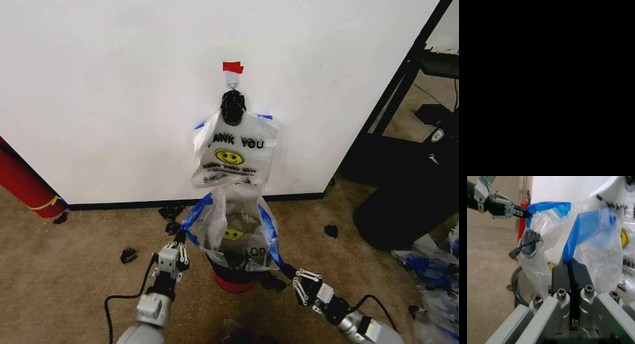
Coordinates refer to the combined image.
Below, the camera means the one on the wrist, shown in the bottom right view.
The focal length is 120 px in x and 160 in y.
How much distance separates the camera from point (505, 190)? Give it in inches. Depth: 76.6in.
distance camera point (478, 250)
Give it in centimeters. It's about 109.0cm away.
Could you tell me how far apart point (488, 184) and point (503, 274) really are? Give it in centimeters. Estimated: 61.6cm.
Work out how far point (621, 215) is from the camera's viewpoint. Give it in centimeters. It's 45.5cm away.
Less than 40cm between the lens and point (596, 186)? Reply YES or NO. NO.
